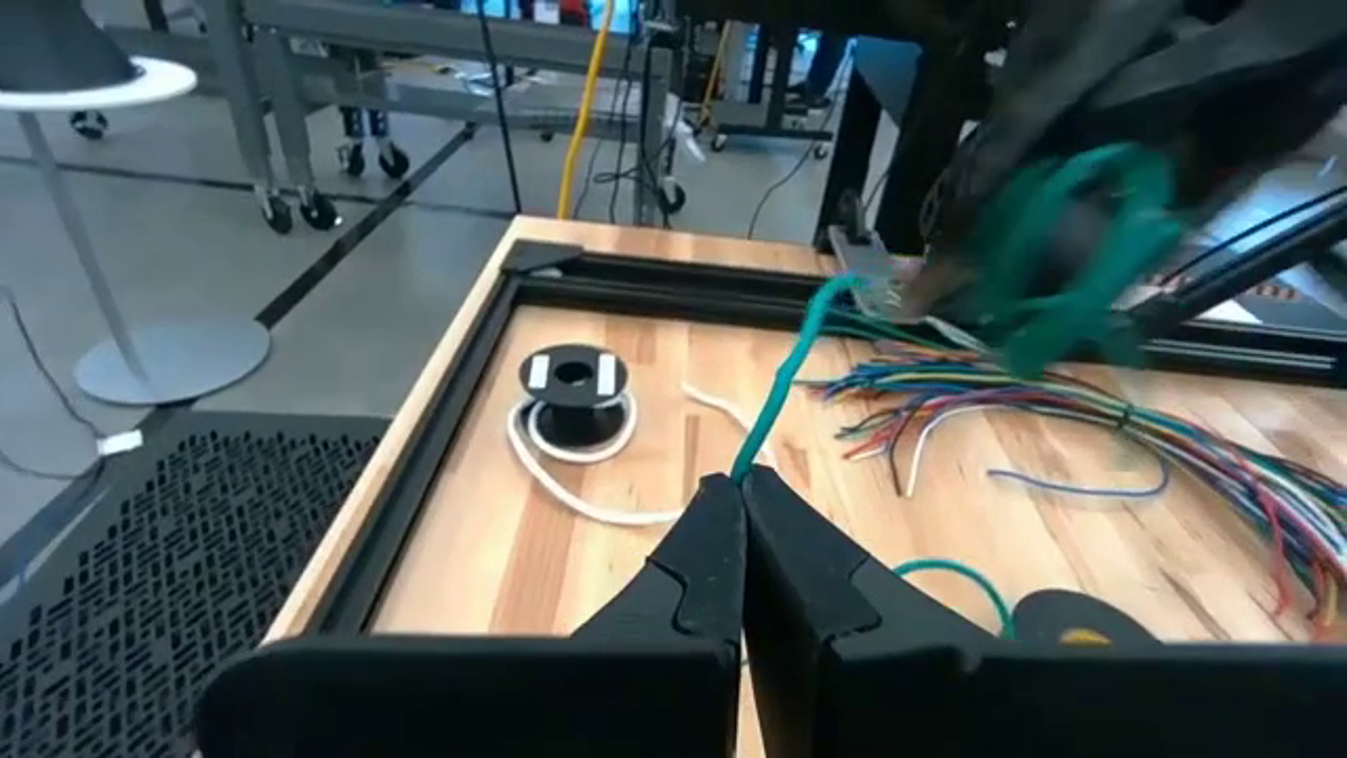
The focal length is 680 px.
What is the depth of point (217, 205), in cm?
238.9
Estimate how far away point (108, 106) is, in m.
1.223
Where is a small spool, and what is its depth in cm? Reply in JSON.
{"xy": [573, 375], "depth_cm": 44.1}
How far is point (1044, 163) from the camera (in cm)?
14.1
